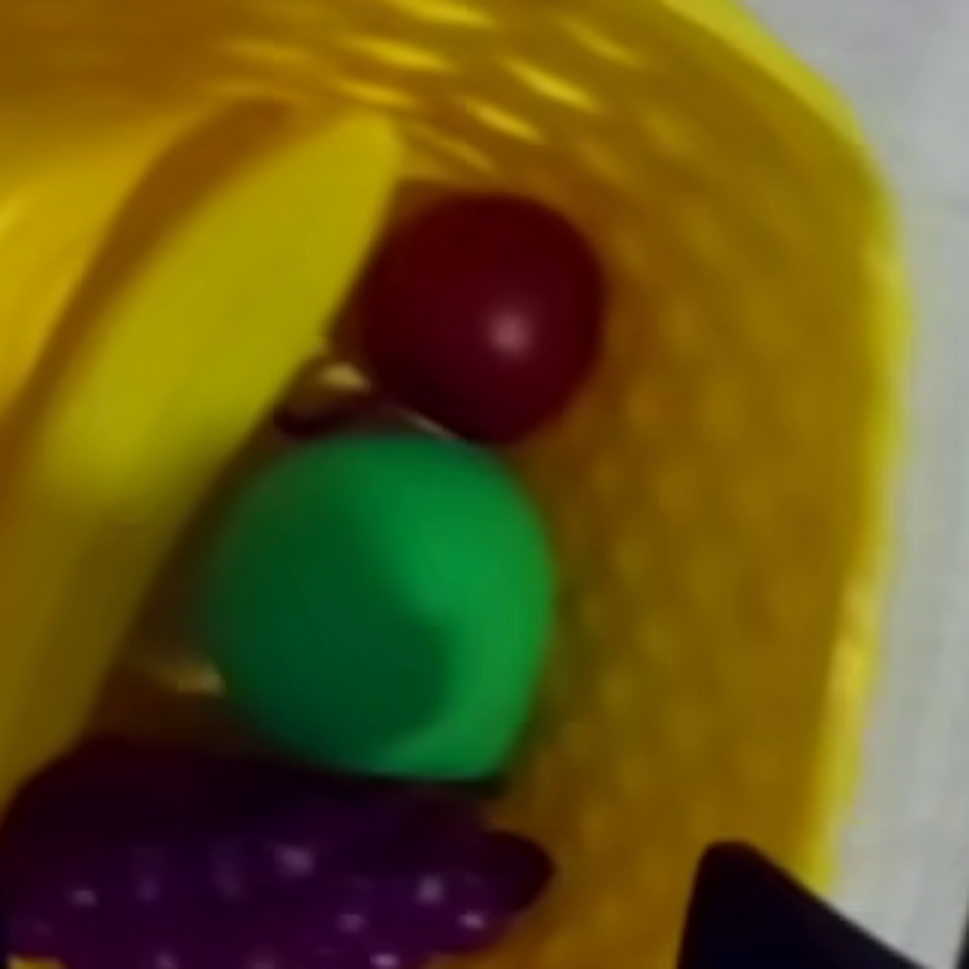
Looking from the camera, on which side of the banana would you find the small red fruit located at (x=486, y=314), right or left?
right
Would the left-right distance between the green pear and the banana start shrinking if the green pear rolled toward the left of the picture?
yes
